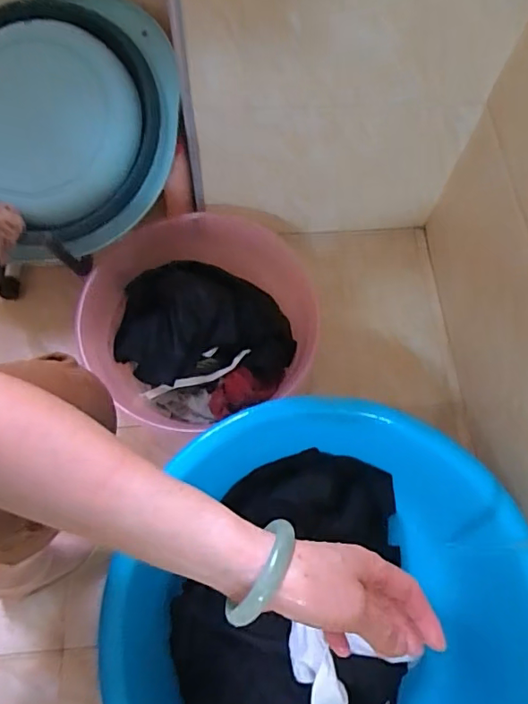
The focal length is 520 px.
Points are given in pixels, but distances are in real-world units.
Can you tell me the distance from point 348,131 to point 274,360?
34.3 cm

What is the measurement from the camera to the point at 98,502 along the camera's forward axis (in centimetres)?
30.7

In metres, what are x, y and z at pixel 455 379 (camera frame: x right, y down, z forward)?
(0.312, 0.044, 0.838)

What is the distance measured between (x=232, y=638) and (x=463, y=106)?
74.5 centimetres

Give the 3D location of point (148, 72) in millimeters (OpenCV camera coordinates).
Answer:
(-160, -388, 717)

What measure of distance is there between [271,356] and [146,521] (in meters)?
0.476

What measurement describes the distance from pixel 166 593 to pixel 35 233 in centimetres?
51.4

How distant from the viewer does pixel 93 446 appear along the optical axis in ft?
1.034

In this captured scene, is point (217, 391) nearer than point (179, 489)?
No

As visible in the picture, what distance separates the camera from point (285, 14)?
1.816 ft

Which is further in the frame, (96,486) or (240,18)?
(240,18)

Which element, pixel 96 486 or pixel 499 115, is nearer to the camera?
pixel 96 486

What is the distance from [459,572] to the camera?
0.697 meters

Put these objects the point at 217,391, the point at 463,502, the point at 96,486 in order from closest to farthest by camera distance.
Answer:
1. the point at 96,486
2. the point at 463,502
3. the point at 217,391

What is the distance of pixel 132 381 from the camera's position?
0.802 metres

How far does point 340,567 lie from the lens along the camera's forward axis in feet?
1.036

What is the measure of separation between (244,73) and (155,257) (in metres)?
0.312

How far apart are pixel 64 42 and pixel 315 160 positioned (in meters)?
0.381

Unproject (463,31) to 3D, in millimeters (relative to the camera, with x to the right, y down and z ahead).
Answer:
(235, -379, 604)

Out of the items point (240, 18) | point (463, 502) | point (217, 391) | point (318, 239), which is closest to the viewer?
point (240, 18)

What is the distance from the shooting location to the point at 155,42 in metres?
0.724

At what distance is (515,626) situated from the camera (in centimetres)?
61.0

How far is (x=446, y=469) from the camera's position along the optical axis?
0.653m
